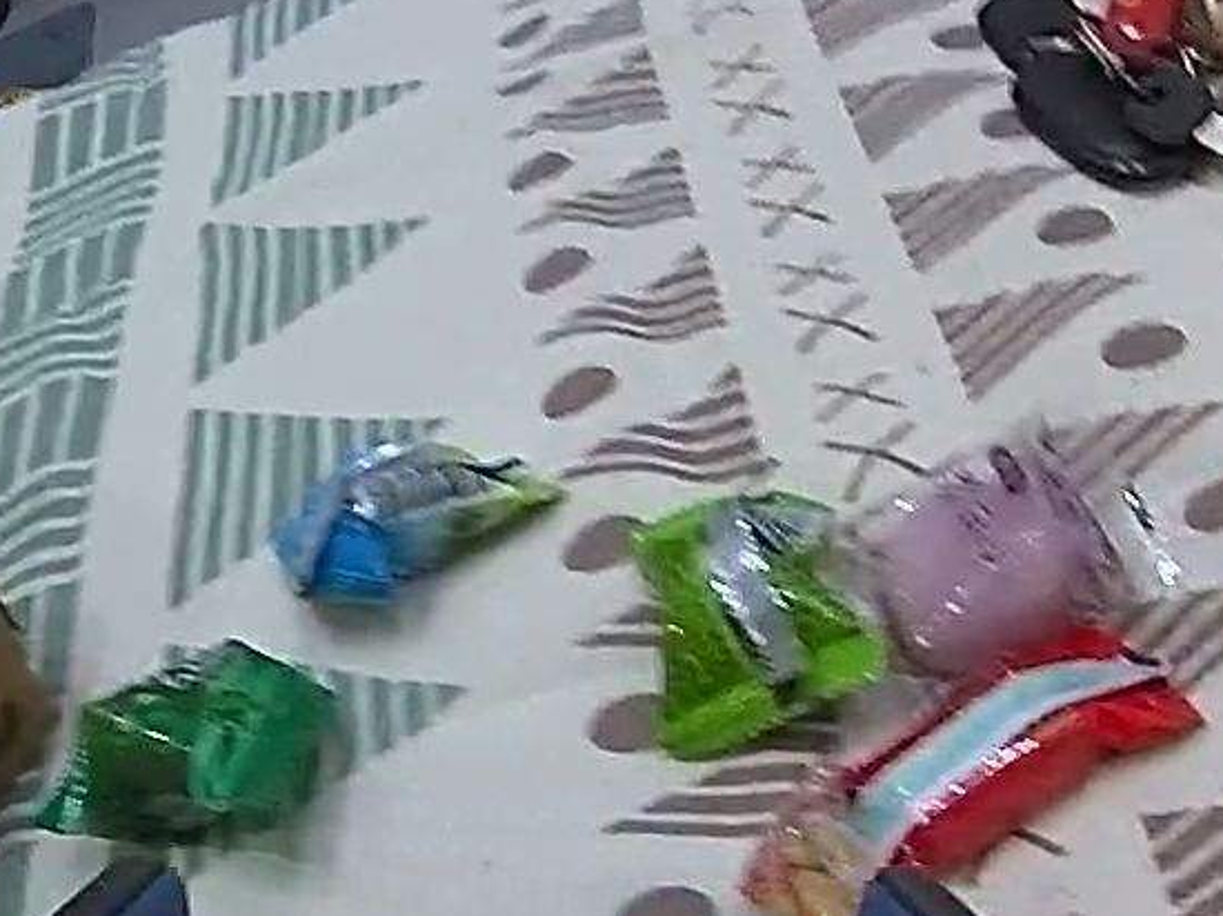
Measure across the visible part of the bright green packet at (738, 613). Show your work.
Actual size: about 4.5 cm
Edge pixels: (692, 505), (784, 720)
Size in the image = sqrt((784 - 692)^2 + (720 - 505)^2) = 234 px
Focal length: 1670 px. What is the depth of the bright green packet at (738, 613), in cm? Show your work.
Distance = focal length * actual size / size in the image = 1670 * 4.5 / 234 = 32.1 cm
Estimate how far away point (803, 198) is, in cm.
41.1
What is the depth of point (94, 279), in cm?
51.9
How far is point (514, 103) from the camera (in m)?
0.48
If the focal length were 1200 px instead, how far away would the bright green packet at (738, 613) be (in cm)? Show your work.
Distance = focal length * actual size / size in the image = 1200 * 4.5 / 234 = 23.1 cm
